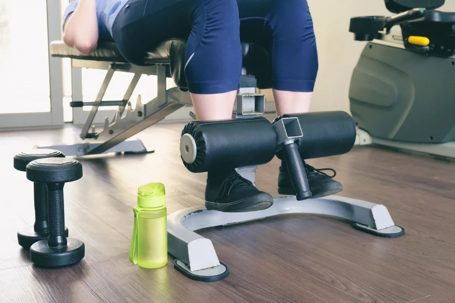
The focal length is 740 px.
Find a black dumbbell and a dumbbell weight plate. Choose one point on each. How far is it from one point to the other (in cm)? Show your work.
Black dumbbell: at (56, 237), depth ≈ 153.7 cm
Dumbbell weight plate: at (57, 254), depth ≈ 152.8 cm
Gap across the image ≈ 3.4 cm
Depth gap = 153.7 − 152.8 = 0.9 cm
Straight-line distance = √(gap across the image² + depth gap²) = √(3.4² + 0.9²) = 3.5 cm
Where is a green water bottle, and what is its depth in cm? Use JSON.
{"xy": [149, 227], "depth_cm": 151.8}
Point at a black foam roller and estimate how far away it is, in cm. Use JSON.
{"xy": [231, 143], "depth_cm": 153.6}
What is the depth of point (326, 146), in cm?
170.1
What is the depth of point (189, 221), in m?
1.736
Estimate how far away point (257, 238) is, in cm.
175.8
